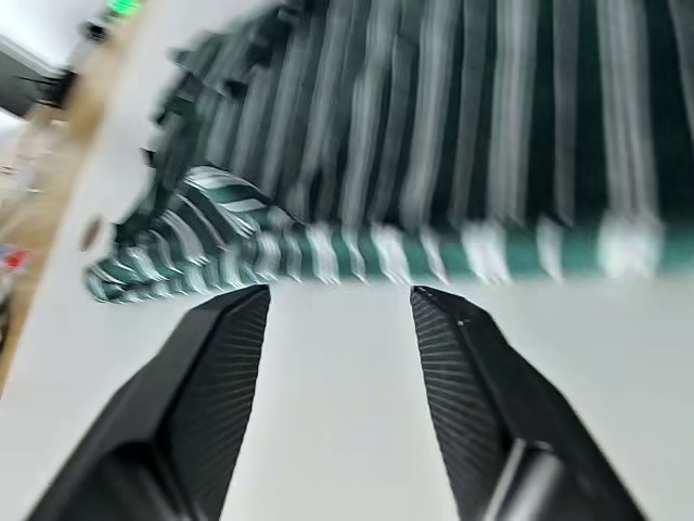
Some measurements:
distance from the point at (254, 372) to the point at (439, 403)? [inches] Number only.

1.9

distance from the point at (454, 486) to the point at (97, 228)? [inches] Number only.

16.7

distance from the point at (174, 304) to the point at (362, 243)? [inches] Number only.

6.2

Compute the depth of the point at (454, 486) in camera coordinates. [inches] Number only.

2.7

